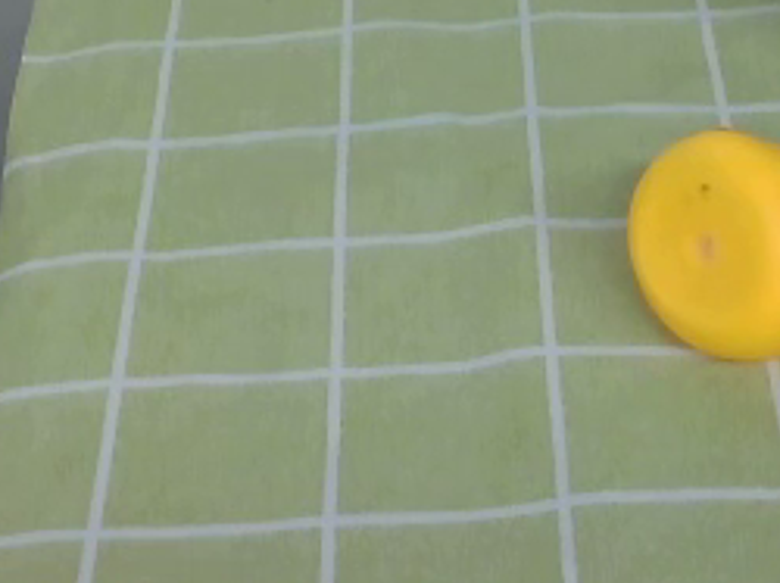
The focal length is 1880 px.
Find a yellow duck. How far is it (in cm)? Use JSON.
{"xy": [728, 244], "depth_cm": 36.8}
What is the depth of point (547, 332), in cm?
38.6
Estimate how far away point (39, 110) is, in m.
0.448
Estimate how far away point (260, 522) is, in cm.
35.3
